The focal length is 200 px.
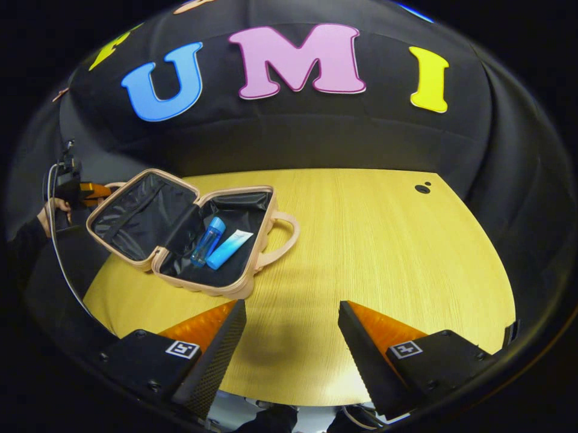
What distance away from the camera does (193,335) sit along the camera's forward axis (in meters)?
0.079

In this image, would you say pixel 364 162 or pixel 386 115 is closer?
pixel 386 115

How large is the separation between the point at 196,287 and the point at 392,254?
41.0 cm

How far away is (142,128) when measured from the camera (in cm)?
47.0

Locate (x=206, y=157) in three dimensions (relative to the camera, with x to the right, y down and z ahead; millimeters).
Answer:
(-314, -256, 653)

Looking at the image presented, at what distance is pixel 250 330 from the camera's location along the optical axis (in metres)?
0.275

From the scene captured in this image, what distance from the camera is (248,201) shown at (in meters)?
0.503

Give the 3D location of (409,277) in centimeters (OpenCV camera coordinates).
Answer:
(24.4, 13.8, 31.5)

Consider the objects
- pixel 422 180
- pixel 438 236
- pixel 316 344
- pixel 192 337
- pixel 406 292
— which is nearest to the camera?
pixel 192 337

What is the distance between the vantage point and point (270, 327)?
278mm

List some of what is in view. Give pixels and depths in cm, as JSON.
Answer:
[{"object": "blue bottle", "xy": [206, 242], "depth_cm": 42.6}, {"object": "pale blue tube", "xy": [229, 248], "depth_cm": 40.6}, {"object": "bench", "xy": [383, 240], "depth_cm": 40.1}]

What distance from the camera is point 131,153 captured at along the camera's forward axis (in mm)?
539

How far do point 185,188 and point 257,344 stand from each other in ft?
1.663

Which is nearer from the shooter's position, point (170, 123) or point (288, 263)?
point (288, 263)

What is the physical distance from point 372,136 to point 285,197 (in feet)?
1.223

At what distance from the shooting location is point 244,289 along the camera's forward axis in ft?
1.008

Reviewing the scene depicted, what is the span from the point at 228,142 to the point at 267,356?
68.1cm

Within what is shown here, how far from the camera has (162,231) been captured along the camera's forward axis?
0.432 m
